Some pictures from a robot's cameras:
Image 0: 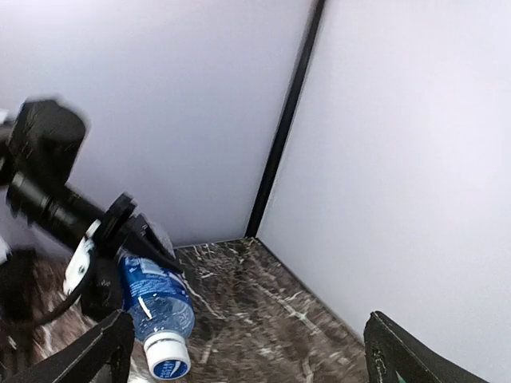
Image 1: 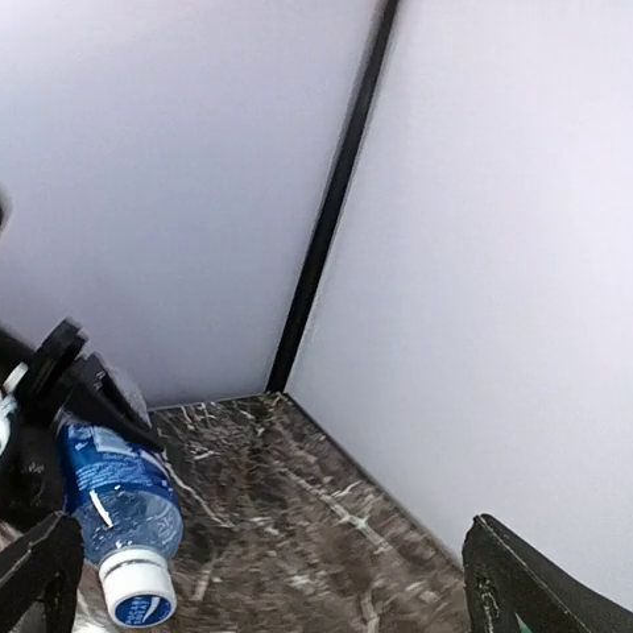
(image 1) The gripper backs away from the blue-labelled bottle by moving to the right.
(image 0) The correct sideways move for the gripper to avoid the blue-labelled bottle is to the right.
